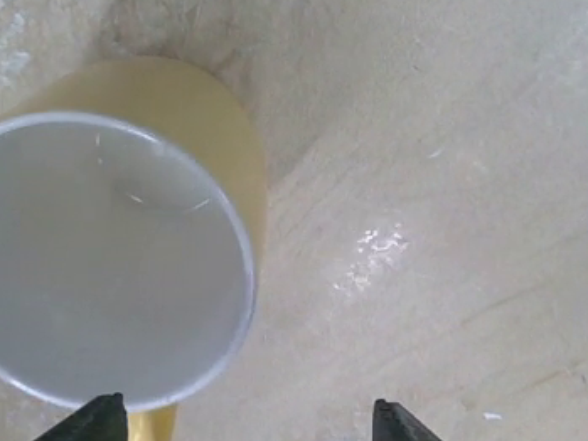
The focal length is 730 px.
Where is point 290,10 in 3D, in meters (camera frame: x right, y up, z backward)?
(-0.001, 0.068, -0.244)

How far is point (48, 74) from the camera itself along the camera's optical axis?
10.06 inches

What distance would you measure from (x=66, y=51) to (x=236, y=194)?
116 mm

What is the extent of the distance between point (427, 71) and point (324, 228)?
6.8 cm

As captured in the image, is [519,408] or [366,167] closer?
[366,167]

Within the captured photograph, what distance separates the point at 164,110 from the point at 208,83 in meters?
0.06

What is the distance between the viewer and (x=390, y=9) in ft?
0.79

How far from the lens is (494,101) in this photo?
25.3 centimetres

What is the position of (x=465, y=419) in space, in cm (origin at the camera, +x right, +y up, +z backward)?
(7.6, -8.8, -31.2)

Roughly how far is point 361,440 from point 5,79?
0.21 meters

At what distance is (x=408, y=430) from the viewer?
0.390 ft

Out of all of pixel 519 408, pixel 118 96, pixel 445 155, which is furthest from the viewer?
pixel 519 408

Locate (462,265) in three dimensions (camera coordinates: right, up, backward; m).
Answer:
(0.065, -0.018, -0.280)

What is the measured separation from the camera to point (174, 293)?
0.711 feet

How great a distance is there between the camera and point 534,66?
0.25 metres

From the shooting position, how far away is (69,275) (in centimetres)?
19.9

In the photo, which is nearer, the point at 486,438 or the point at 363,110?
the point at 363,110

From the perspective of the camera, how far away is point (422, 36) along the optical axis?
245 millimetres

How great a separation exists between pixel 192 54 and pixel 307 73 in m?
0.04

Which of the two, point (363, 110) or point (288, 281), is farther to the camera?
point (288, 281)

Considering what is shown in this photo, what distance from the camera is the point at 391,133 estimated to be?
0.851 ft

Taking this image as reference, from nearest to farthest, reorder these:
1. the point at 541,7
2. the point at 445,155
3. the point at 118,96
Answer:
the point at 118,96
the point at 541,7
the point at 445,155

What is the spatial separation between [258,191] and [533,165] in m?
0.11
